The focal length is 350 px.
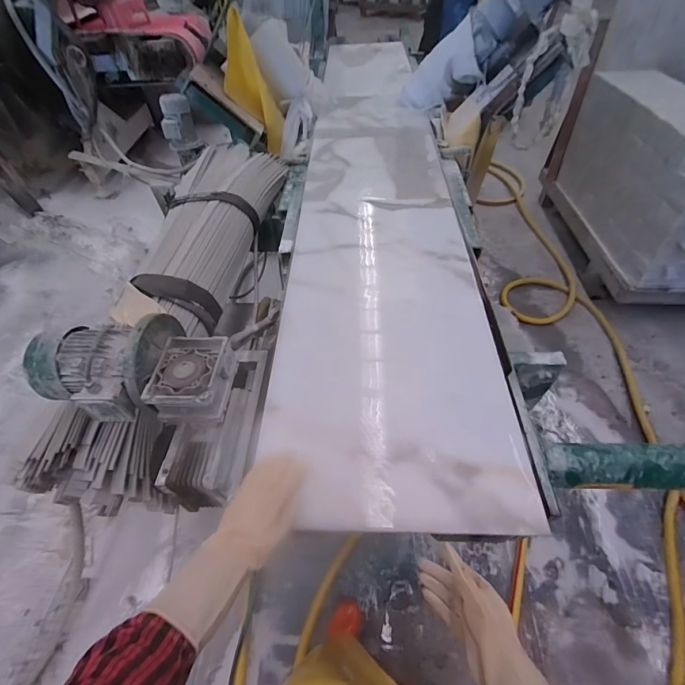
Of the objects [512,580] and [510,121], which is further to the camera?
[510,121]

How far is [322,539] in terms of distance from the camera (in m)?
1.143

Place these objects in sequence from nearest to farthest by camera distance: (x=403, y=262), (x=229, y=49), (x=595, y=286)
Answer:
(x=403, y=262), (x=229, y=49), (x=595, y=286)

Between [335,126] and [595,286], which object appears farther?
[595,286]

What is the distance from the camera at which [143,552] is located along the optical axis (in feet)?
4.123

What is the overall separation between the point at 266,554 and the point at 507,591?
39.99 inches

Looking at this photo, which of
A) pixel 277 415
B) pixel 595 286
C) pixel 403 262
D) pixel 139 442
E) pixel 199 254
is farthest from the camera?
pixel 595 286

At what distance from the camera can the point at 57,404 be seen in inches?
31.38

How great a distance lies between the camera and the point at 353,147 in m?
1.307

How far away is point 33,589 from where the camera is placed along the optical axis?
1.104m

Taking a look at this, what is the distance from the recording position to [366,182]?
113.6 centimetres

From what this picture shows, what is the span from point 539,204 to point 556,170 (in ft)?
0.726

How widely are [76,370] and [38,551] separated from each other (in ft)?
3.153

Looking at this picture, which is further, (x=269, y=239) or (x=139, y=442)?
(x=269, y=239)

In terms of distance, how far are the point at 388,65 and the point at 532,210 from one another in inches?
49.40

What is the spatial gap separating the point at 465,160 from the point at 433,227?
0.571 metres

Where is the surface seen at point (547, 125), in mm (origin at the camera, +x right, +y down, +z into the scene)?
(798, -845, 1377)

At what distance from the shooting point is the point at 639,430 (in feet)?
4.586

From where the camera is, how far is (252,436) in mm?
676

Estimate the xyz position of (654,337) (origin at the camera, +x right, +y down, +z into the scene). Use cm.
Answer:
(153.0, -2.7, 173.1)

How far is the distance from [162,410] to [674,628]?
149.2cm

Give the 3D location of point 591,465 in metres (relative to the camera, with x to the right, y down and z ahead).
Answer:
(0.477, 0.237, 0.677)

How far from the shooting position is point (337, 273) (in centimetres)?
88.8
